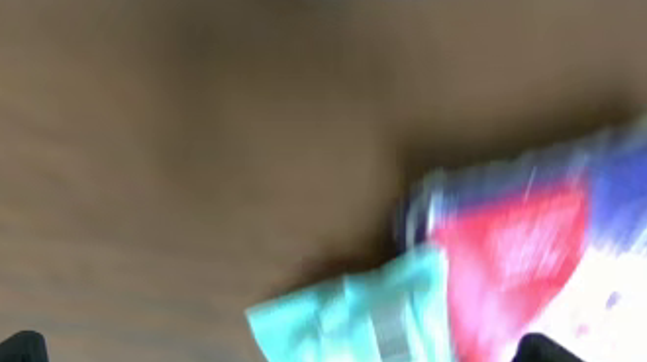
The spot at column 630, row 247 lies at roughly 242 mm from the camera.
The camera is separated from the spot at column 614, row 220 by 244 mm.
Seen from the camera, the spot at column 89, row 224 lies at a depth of 259 mm.
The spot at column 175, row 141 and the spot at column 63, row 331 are 90 mm apart.
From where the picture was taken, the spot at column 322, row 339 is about 246 mm away.
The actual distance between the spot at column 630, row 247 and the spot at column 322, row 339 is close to 118 mm.
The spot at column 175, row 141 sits 272 mm from the camera.
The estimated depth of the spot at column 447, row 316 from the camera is 237 mm.
